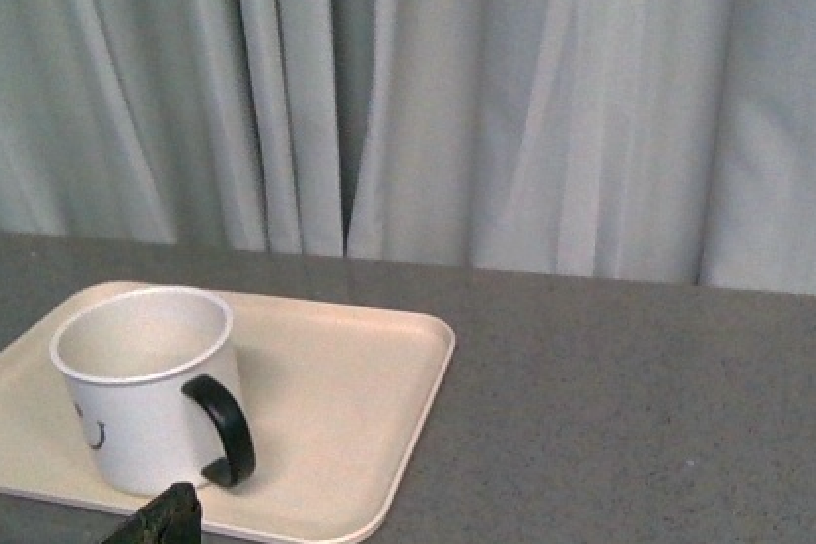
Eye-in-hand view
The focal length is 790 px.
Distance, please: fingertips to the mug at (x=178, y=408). 0.351 metres
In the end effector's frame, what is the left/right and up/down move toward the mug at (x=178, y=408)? 0.158 metres left; 0.171 metres down
